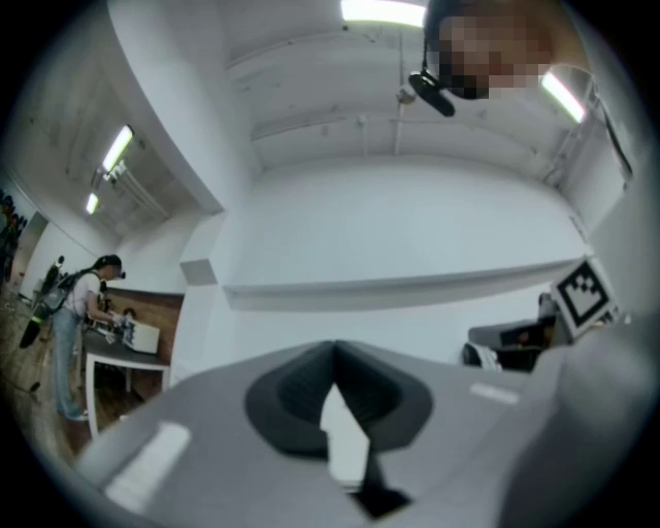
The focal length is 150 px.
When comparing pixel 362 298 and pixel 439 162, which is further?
pixel 439 162

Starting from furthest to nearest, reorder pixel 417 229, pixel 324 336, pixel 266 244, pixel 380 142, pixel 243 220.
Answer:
pixel 380 142
pixel 243 220
pixel 266 244
pixel 417 229
pixel 324 336

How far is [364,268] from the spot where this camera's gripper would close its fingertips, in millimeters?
849

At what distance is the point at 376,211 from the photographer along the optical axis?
115.8cm

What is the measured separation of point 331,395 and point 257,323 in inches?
27.03

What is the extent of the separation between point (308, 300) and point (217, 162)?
1.441 metres

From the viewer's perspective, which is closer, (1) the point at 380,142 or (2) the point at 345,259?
(2) the point at 345,259

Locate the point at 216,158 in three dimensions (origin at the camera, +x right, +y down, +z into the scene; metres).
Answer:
(-1.018, -0.934, 1.030)

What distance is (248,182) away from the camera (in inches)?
59.99

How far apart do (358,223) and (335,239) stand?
0.724 ft

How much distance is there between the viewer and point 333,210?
1224 mm

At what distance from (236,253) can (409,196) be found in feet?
5.049

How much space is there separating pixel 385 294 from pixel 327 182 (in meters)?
1.191

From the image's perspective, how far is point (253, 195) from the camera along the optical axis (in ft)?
5.087

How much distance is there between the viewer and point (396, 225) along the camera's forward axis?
106.8cm

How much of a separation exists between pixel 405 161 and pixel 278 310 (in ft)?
6.633

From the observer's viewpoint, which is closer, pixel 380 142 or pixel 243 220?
pixel 243 220

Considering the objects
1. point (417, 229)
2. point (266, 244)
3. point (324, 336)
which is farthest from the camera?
point (266, 244)

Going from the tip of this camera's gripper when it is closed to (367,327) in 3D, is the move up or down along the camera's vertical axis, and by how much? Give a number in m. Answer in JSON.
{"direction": "down", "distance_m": 0.344}

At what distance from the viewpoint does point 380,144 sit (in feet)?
5.074

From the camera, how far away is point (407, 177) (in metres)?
1.347

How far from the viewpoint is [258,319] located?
1032 mm

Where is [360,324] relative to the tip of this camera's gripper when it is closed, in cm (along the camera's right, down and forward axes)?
(17.5, 32.8, 81.9)

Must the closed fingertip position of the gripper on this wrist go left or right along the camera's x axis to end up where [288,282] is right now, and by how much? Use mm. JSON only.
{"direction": "left", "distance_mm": 281}

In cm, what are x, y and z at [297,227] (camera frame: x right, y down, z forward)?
(-26.5, -28.6, 118.8)

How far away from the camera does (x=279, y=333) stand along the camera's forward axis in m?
0.965

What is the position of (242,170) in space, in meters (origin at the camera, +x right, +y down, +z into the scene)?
(-0.968, -1.022, 1.422)
